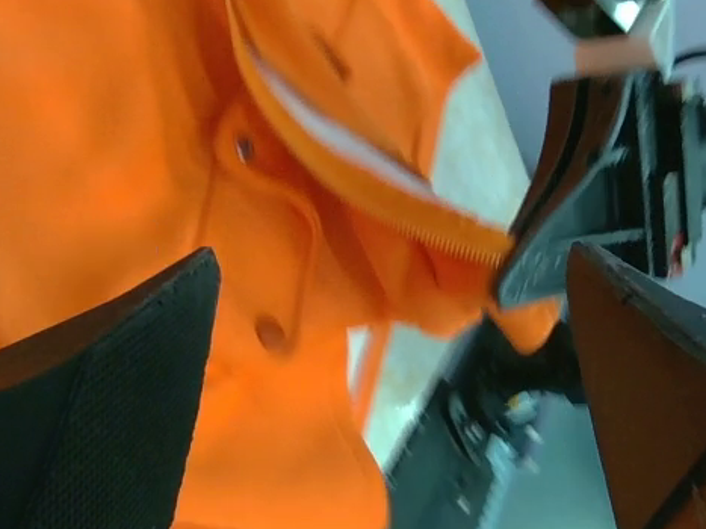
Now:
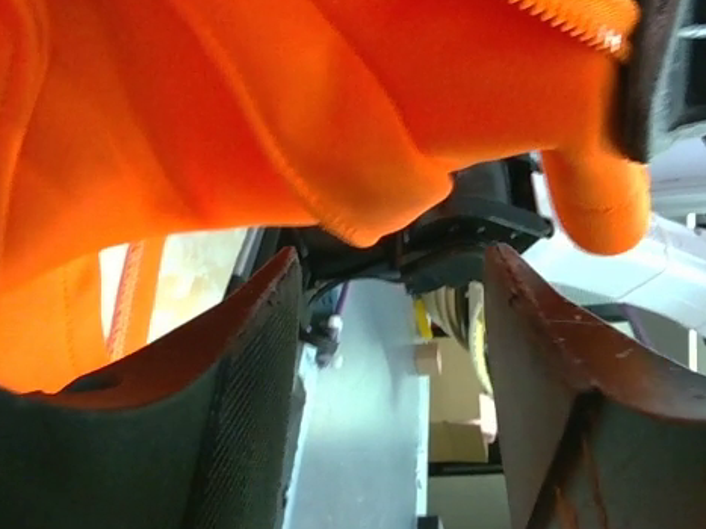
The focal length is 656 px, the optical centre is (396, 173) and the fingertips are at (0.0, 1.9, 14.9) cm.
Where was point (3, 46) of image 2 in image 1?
[306, 241]
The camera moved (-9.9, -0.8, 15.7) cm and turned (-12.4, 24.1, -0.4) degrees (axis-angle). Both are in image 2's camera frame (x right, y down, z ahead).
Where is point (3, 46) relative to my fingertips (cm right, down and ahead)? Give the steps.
In image 1: (306, 241)
Lens distortion: small
Corrected for the turn = (306, 241) rotated by (12.4, -24.1, 0.4) degrees = (-14, 94)
Disparity in y = 94 - 46 = 48 px
Pixels from centre = 94 - 173 = -79 px
Depth = (focal length * move down - pixels from centre * move ahead) / disparity = (656 * (-0.8) - (-79) * 15.7) / 48 = (-524.8 - (-1240.3)) / 48 = 715.5 / 48 = 14.9 cm
Right of the camera = (x - centre x) * depth / focal length = (3 - 396) * 14.9 / 656 = -8.9 cm
Down from the camera = (y - centre y) * depth / focal length = (46 - 173) * 14.9 / 656 = -2.9 cm
Offset = (right, down, depth) - fingertips = (-8.9, -2.9, 14.9) - (0.0, 1.9, 14.9) = (-8.9, -4.8, 0.0) cm
Between the fingers? no
